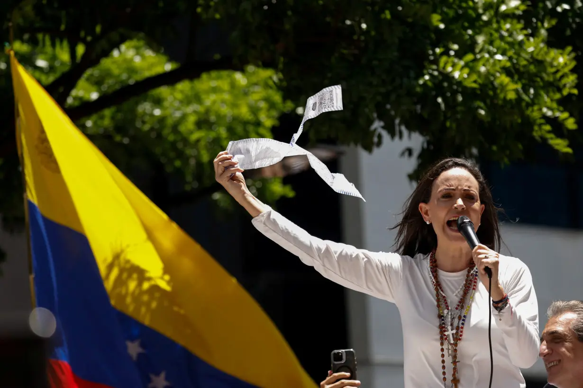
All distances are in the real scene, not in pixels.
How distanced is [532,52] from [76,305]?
3.69 meters

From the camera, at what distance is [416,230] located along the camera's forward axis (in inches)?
311

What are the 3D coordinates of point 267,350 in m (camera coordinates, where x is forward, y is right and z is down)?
(9.79, -0.12, 0.78)

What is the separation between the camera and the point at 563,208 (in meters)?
23.0

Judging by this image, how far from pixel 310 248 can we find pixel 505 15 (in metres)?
5.22

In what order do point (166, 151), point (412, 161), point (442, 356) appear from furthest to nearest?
point (412, 161) → point (166, 151) → point (442, 356)

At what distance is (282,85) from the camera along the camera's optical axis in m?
12.7

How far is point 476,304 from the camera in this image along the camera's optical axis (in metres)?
7.19

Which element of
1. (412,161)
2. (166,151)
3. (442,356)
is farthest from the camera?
(412,161)

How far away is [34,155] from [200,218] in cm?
1562

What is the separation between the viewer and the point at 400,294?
745cm

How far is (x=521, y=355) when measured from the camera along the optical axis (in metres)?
6.59

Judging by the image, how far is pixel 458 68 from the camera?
1163 cm

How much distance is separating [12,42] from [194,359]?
270cm

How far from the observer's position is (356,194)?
25.5 ft

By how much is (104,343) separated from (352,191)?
209cm

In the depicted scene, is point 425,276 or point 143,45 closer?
point 425,276

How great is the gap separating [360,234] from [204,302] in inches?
456

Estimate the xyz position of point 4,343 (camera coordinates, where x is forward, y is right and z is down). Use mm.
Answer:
(5000, -727, 379)

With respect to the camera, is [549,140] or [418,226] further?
[549,140]

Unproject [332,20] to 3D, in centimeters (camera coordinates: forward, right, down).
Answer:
(1212, 25, -107)

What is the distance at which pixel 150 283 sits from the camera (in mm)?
9664

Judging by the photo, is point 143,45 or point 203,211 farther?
point 203,211
